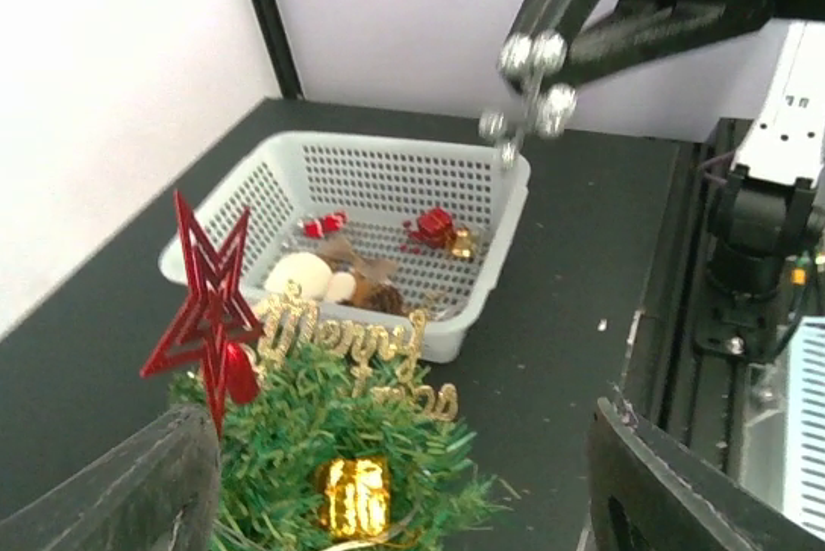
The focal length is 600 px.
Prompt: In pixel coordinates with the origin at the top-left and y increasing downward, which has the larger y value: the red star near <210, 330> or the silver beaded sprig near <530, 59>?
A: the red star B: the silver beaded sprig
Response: A: the red star

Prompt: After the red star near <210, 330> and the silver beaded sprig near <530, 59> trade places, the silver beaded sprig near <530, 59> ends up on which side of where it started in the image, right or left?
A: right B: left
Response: B: left

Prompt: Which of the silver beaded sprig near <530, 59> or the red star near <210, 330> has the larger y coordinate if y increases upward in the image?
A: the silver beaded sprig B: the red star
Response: A: the silver beaded sprig

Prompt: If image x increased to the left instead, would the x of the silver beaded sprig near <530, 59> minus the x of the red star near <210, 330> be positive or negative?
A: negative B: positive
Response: A: negative

